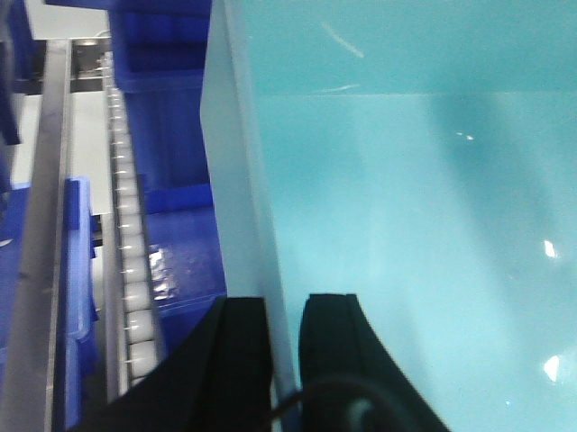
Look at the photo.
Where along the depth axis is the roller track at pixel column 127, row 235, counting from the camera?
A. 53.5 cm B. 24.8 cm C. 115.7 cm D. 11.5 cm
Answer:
A
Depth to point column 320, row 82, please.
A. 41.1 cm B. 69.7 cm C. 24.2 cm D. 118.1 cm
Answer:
C
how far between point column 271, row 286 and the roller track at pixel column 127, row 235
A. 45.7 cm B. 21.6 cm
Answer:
A
